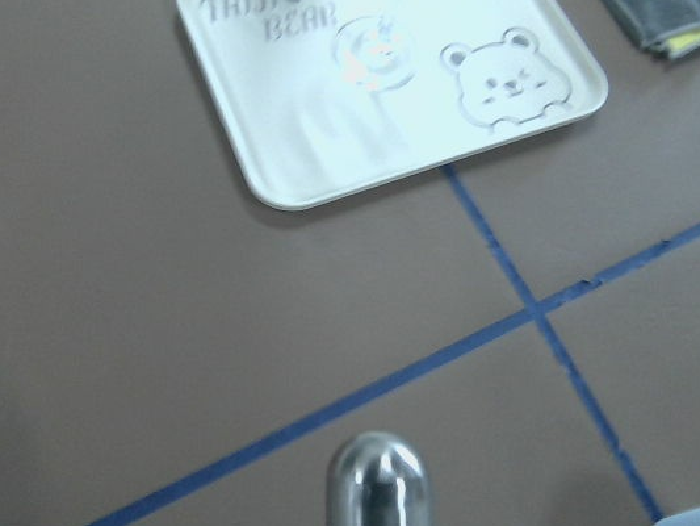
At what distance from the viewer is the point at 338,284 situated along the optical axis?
42.9cm

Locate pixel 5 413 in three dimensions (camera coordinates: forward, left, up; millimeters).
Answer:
(363, 208, -91)

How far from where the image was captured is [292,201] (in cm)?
44.4

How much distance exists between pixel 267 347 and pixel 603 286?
0.838 feet

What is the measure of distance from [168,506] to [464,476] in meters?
0.185

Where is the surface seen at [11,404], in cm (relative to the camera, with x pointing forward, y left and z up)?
(36.5, 20.6, -8.6)

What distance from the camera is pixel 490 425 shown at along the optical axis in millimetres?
410

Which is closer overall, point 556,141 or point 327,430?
point 327,430

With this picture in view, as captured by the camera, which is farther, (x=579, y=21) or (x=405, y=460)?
(x=579, y=21)

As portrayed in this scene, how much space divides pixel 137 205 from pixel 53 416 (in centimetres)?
15.0

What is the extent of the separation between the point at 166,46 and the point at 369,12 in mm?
172

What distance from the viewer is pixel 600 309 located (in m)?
0.456

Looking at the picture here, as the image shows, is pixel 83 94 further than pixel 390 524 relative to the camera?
Yes

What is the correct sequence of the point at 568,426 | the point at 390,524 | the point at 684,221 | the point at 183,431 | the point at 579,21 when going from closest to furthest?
the point at 390,524 → the point at 183,431 → the point at 568,426 → the point at 684,221 → the point at 579,21

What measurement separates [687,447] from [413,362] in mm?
203

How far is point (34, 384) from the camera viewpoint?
14.60 inches

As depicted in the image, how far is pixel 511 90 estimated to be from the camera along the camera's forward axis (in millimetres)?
516

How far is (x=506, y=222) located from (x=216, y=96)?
0.242 metres

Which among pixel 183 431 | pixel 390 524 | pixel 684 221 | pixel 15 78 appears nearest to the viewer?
pixel 390 524

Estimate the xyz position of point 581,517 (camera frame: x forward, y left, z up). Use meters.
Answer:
(0.398, -0.150, -0.166)

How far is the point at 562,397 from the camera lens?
42.6cm

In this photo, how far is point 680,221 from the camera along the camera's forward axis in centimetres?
49.7

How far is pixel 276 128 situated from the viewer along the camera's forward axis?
46.5 centimetres
